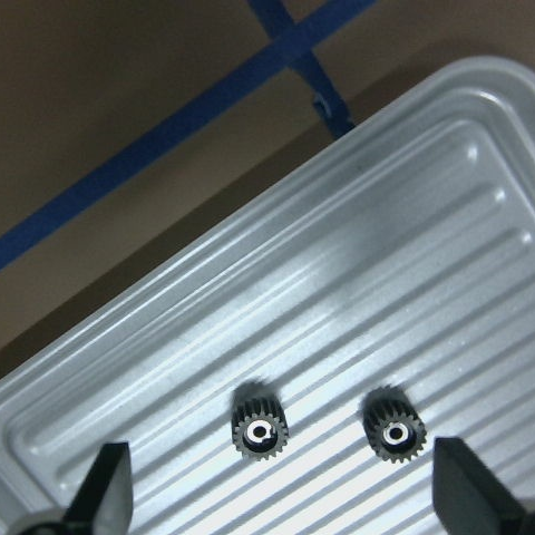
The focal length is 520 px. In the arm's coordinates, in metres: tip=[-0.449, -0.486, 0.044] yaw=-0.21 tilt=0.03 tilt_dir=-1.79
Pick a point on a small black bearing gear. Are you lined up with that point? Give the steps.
Small black bearing gear: at (396, 431)
Going straight down, the gripper lands at: (272, 409)
Gap right in the picture ≈ 0.048 m
Gap up in the picture ≈ -0.012 m
Picture right, in the arm's axes = (cos(yaw), sin(yaw)) = (cos(-0.21), sin(-0.21)) = (0.978, -0.208)
Picture up, in the arm's axes = (-sin(yaw), cos(yaw)) = (0.208, 0.978)
Move = gap right · picture right + gap up · picture up = 0.048 · (0.978, -0.208) + (-0.012) · (0.208, 0.978) = (0.044, -0.022) m
Goal = tip + move = (-0.449, -0.486) + (0.044, -0.022) = (-0.405, -0.508) m
Distance to move = √(0.044² + (-0.022)²) = 0.049 m
Lined up (within 0.02 m)? 0.049 ≥ 0.02, so no
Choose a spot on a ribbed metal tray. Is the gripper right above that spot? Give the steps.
Ribbed metal tray: at (420, 261)
Going straight down, the gripper lands at: (272, 409)
Gap right in the picture ≈ 0.057 m
Gap up in the picture ≈ 0.053 m
Picture right, in the arm's axes = (cos(yaw), sin(yaw)) = (cos(-0.21), sin(-0.21)) = (0.978, -0.208)
Picture up, in the arm's axes = (-sin(yaw), cos(yaw)) = (0.208, 0.978)
Move = gap right · picture right + gap up · picture up = 0.057 · (0.978, -0.208) + 0.053 · (0.208, 0.978) = (0.067, 0.040) m
Goal = tip + move = (-0.449, -0.486) + (0.067, 0.040) = (-0.382, -0.446) m
Distance to move = √(0.067² + 0.040²) = 0.078 m
Lined up (within 0.02 m)? 0.078 ≥ 0.02, so no
